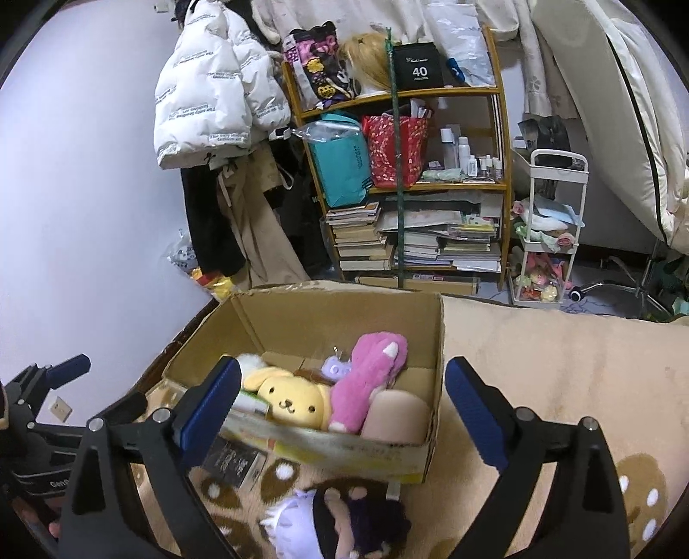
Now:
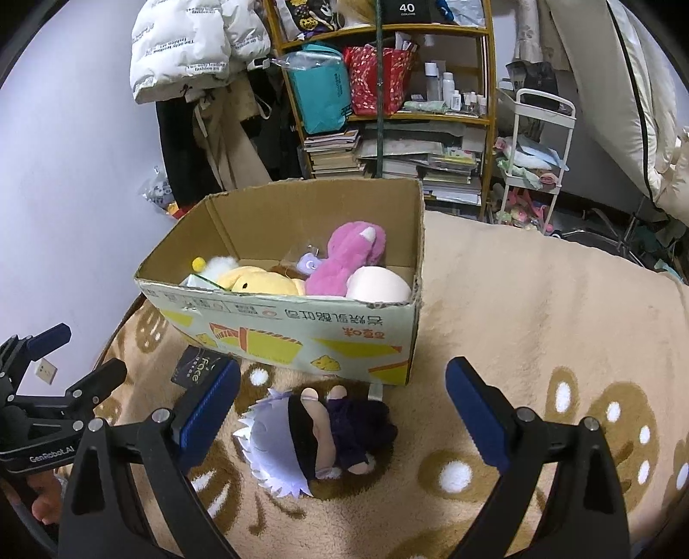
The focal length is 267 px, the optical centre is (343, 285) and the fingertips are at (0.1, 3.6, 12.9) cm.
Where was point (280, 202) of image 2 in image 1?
[305, 308]
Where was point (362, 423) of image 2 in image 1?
[379, 521]
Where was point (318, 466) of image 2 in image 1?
[338, 553]
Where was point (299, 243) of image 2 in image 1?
[324, 344]
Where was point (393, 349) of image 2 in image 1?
[410, 466]
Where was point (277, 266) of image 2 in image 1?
[303, 369]
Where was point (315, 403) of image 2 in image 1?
[338, 503]
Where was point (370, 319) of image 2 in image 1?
[389, 451]
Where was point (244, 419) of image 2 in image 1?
[271, 511]
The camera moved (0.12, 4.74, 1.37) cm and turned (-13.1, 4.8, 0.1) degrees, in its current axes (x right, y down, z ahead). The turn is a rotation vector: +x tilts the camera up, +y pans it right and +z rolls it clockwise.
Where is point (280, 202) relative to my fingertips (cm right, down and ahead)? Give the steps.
Match in image 1: (305, 308)
Lens distortion: too large to triangulate
Depth ~ 26.7 cm
Right of the camera ~ -6.6 cm
Down from the camera ~ -8.8 cm
From the fingertips = (right, down, depth) - fingertips = (-6.6, -8.8, 26.7) - (0.1, 3.6, 12.9) = (-6.7, -12.4, 13.8) cm
Would the fingertips close on that exact spot? no
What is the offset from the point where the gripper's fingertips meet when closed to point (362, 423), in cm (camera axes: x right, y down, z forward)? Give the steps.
Match in image 1: (379, 521)
Lens distortion: too large to triangulate
Depth ~ 17.2 cm
Right of the camera ~ 1.4 cm
Down from the camera ~ 9.8 cm
From the fingertips = (right, down, depth) - fingertips = (1.4, 9.8, 17.2) - (0.1, 3.6, 12.9) = (1.3, 6.2, 4.3) cm
Would the fingertips close on that exact spot? no
